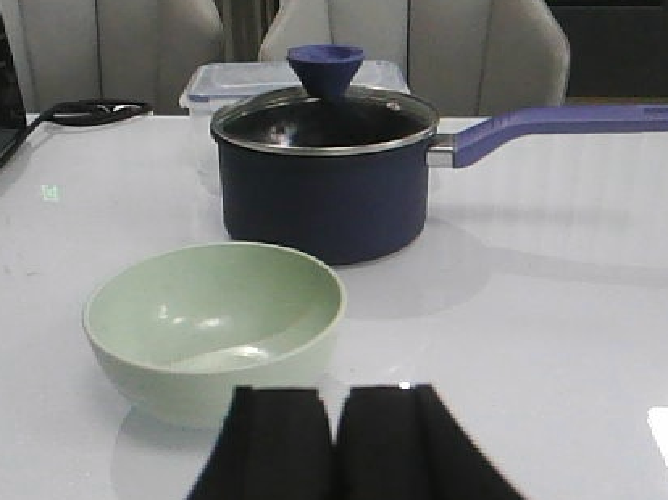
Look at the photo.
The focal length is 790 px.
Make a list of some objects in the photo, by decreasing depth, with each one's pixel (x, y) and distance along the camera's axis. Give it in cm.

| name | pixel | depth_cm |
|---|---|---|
| clear plastic container | [213, 86] | 73.8 |
| light green bowl | [175, 333] | 49.4 |

